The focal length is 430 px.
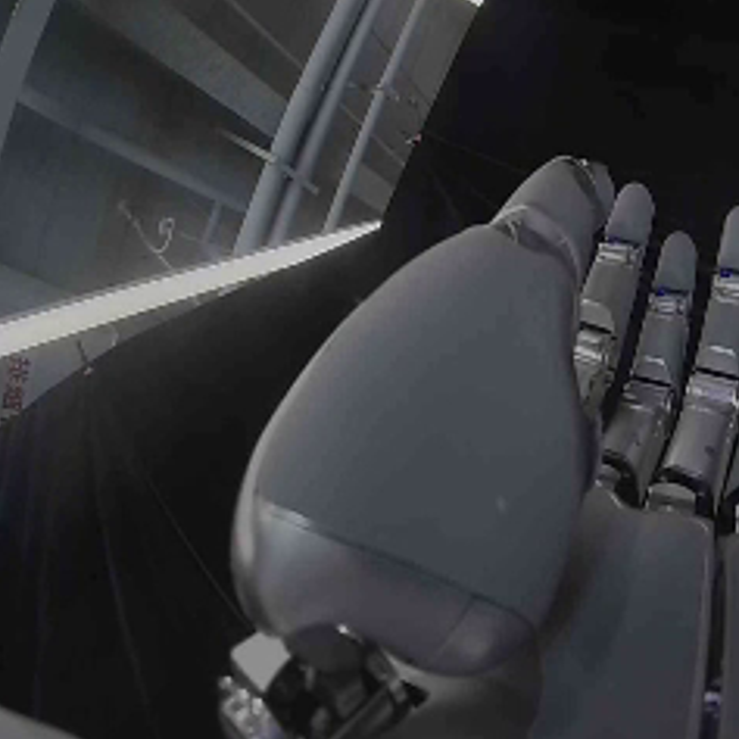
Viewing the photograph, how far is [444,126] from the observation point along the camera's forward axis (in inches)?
59.08

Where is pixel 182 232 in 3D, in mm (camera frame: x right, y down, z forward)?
(-1119, -575, 2372)

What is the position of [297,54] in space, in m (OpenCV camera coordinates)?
(-0.528, -1.522, 2.348)

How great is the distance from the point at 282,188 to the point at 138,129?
834 millimetres

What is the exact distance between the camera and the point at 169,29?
5.679 feet

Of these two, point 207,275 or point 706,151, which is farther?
point 207,275

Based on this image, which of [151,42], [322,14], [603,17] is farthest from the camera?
[322,14]

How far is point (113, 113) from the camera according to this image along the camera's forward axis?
1873 mm

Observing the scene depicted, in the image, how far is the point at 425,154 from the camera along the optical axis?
1.50 m

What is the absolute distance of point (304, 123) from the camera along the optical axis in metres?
2.15

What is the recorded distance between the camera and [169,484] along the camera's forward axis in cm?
81.5

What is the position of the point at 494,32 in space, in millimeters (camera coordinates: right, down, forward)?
(490, -1138, 1481)

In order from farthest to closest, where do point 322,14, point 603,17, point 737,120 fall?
1. point 322,14
2. point 603,17
3. point 737,120

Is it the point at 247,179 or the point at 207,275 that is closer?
the point at 207,275

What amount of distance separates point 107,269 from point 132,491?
1.96 metres

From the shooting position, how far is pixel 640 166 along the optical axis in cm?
101.7

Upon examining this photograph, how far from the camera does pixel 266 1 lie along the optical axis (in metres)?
2.09

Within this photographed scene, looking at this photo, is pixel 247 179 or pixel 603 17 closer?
pixel 603 17

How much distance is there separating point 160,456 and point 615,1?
5.884 feet

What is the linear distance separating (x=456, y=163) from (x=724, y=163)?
3.024 ft

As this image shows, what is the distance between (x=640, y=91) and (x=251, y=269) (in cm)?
155.0

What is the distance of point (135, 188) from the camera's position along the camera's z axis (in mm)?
2191

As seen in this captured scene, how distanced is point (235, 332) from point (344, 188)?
1.36m
